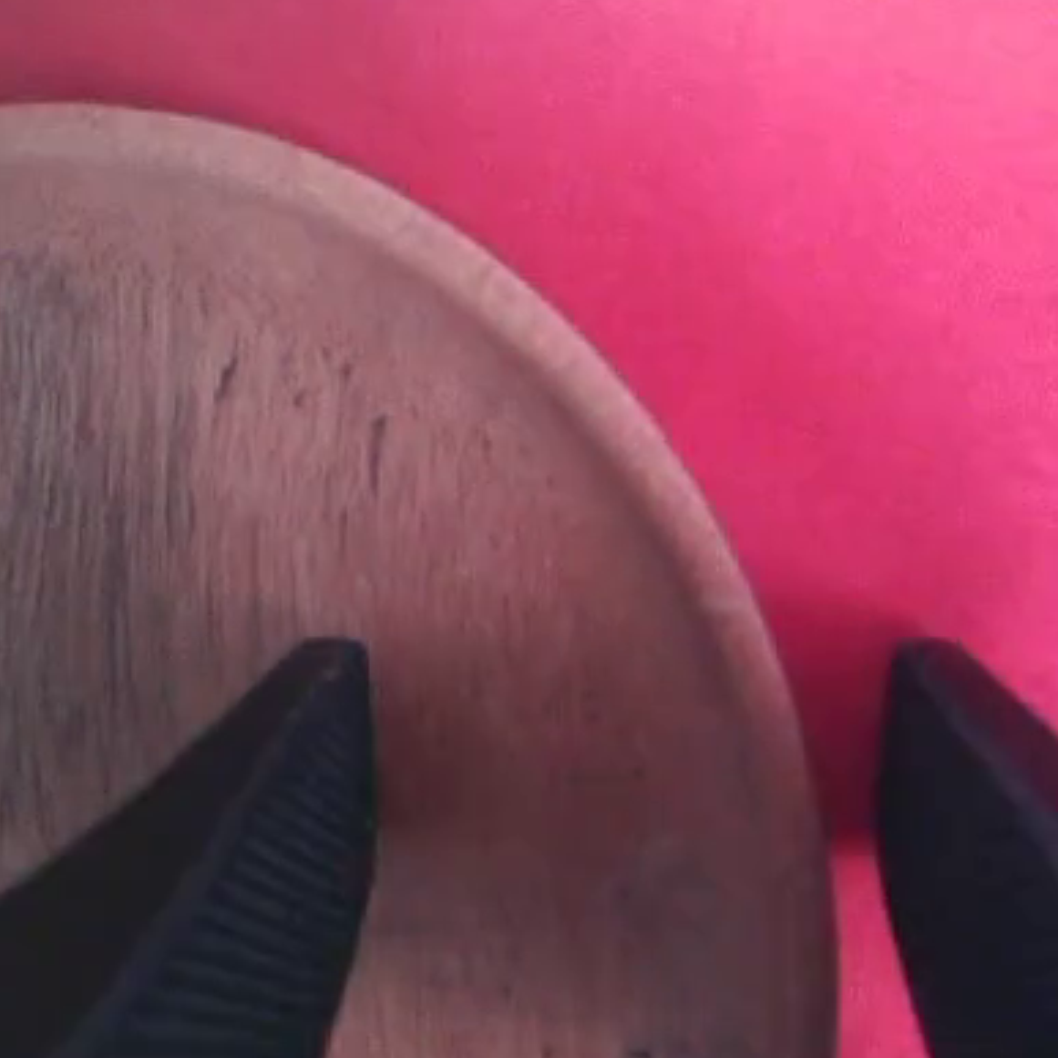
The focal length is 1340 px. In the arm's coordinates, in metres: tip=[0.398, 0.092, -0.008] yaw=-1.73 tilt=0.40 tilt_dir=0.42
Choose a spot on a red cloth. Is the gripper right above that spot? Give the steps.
Red cloth: pixel (1021, 206)
Where the gripper would land: (641, 745)
Error right in the picture ≈ 0.032 m
Error up in the picture ≈ 0.048 m
Picture right, in the arm's axes = (cos(yaw), sin(yaw)) = (cos(-1.73), sin(-1.73)) = (-0.159, -0.987)
Picture up, in the arm's axes = (-sin(yaw), cos(yaw)) = (0.987, -0.159)
Move = error right * picture right + error up * picture up = 0.032 * (-0.159, -0.987) + 0.048 * (0.987, -0.159) = (0.042, -0.039) m
Target = tip + move = (0.398, 0.092) + (0.042, -0.039) = (0.440, 0.053) m
Distance to move = sqrt(0.042^2 + (-0.039)^2) = 0.057 m
Lined up (within 0.02 m)? 0.057 >= 0.02, so no
